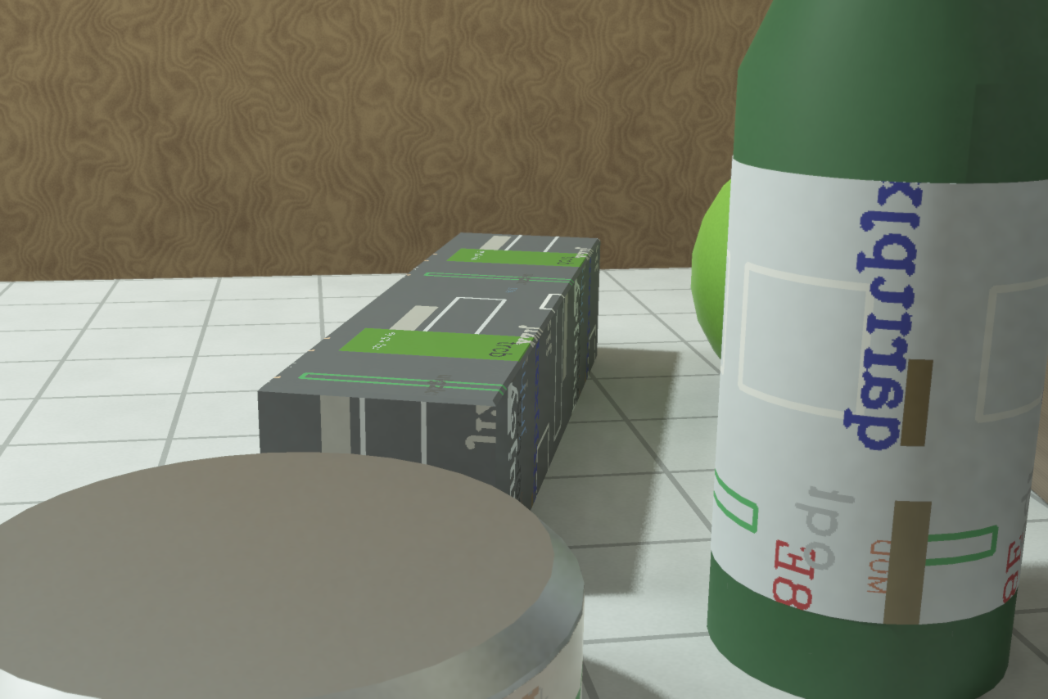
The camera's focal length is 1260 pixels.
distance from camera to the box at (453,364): 24.4 centimeters
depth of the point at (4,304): 45.3 centimeters
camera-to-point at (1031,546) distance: 25.7 centimeters
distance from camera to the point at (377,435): 22.7 centimeters
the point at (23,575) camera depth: 15.8 centimeters
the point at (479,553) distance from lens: 16.6 centimeters
